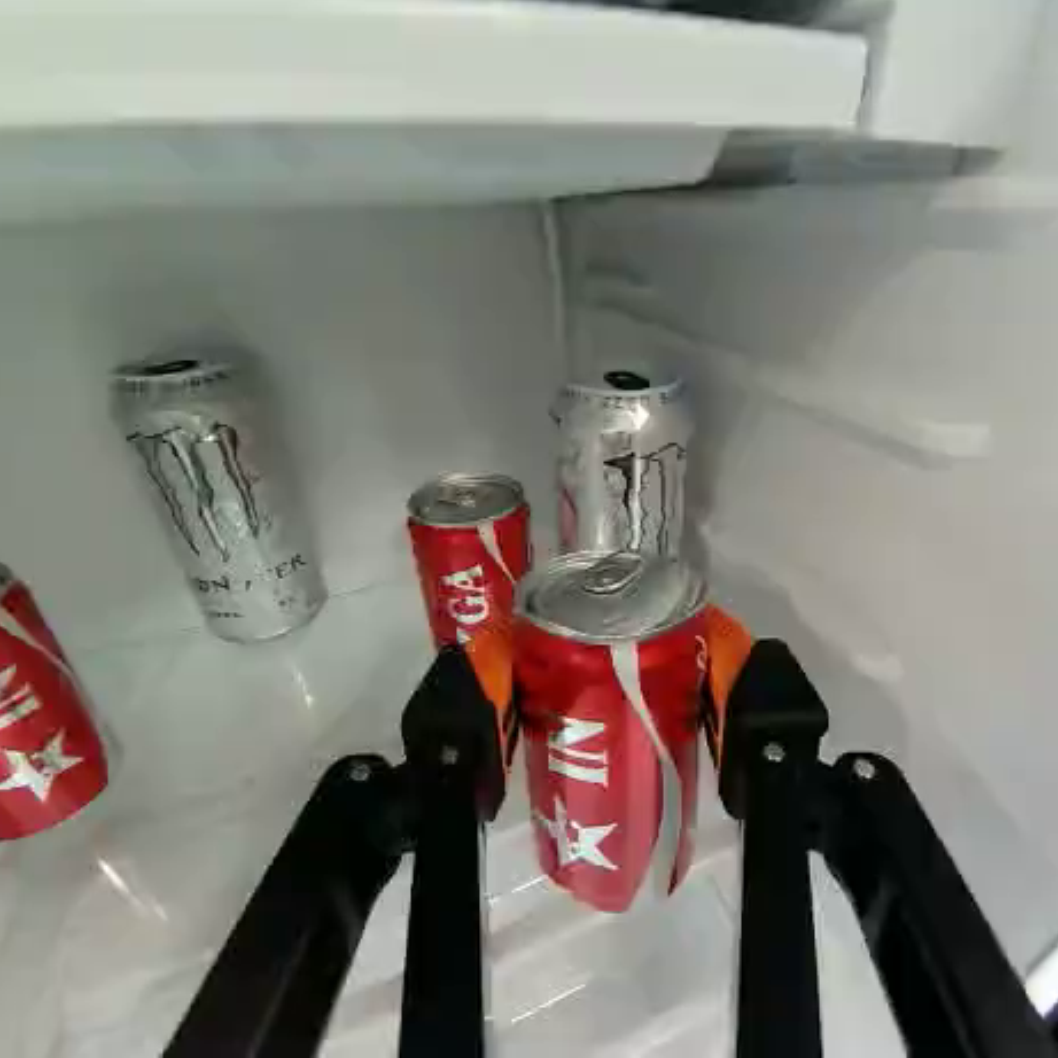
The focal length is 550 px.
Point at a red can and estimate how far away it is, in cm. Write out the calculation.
Pixel: (464, 519)
Opposite edges: (418, 565), (529, 543)
Size in the image = √((529 − 418)² + (565 − 543)²) = 113 px
Real size ≈ 5.0 cm
Distance from the camera = focal length × real size ÷ size in the image = 550 × 5.0 ÷ 113 = 24.3 cm
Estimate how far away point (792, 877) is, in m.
0.100
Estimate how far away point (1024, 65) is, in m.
0.117
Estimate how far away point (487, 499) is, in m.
0.251
